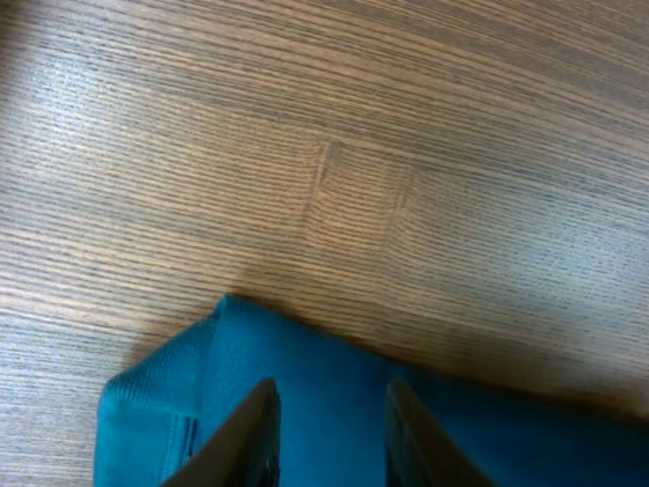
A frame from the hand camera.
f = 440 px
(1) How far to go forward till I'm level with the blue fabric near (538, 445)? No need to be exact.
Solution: 7 cm more.
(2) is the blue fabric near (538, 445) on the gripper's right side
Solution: Yes.
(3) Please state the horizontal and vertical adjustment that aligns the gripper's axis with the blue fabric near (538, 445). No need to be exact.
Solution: The gripper should go 9 cm right and 10 cm down.
